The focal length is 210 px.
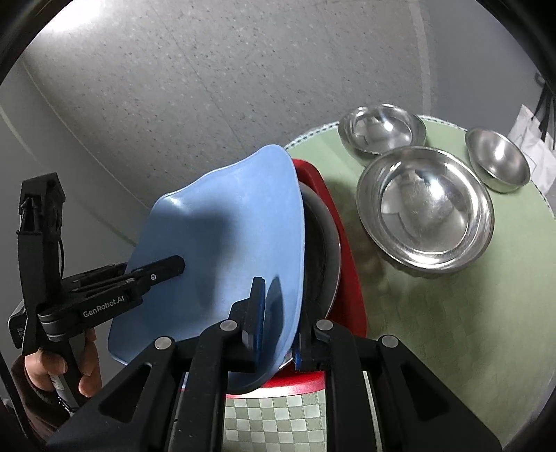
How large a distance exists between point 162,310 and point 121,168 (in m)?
1.081

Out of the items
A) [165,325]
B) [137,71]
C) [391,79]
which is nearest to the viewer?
[165,325]

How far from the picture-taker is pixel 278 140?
1011 millimetres

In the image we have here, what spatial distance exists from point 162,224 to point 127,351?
13.5 cm

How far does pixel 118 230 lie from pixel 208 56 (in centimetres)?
93.3

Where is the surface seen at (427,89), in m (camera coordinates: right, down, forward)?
(0.881, -0.813, 0.798)

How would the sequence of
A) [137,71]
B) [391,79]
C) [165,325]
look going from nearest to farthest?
[165,325], [137,71], [391,79]

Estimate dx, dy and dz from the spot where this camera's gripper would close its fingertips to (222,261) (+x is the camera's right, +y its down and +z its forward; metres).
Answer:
(-0.046, -0.010, 0.054)

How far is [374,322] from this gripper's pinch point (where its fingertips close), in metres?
0.140

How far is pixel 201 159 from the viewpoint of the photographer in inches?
39.29

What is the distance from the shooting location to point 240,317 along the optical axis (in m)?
0.085

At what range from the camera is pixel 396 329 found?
18.3 centimetres

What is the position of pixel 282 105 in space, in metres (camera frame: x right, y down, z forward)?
(0.036, -0.570, 0.863)

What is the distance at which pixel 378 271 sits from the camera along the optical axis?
22.8cm

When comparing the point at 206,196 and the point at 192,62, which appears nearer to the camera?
the point at 206,196

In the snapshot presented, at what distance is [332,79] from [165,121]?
0.783 meters

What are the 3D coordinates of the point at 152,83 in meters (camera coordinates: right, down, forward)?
(-0.506, -0.611, 0.626)

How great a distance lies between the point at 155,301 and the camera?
0.580 ft

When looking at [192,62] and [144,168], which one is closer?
[192,62]

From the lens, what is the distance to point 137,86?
60.8 cm

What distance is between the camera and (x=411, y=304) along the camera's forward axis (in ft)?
0.626

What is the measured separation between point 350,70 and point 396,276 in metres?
0.983

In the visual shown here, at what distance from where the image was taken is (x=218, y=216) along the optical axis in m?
0.191

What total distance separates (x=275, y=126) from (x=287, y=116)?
0.078 meters

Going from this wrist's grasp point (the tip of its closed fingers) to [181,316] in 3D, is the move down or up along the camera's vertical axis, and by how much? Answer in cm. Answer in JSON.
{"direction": "down", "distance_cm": 4.1}

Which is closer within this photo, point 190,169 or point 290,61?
point 290,61

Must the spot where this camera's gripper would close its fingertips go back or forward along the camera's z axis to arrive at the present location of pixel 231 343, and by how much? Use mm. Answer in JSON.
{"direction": "back", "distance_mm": 57}
